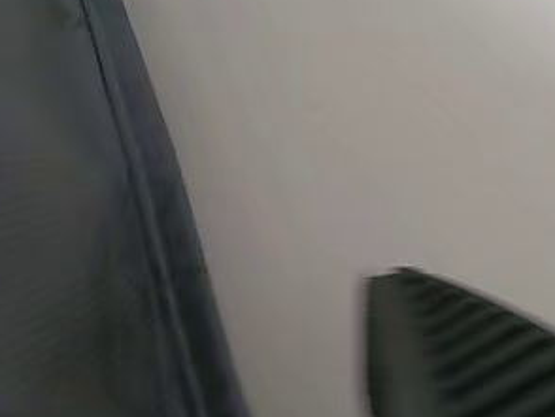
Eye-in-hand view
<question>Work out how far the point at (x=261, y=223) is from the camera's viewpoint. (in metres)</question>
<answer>approximately 0.175 metres</answer>
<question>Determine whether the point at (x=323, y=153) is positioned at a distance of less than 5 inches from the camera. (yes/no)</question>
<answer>no</answer>
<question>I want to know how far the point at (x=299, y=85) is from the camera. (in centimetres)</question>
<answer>approximately 18.4 centimetres</answer>
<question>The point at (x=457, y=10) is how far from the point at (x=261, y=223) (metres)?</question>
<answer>approximately 0.067 metres</answer>
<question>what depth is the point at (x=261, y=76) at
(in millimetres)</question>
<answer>approximately 191 millimetres</answer>
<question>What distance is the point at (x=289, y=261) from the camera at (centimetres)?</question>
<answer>approximately 16.8 centimetres</answer>
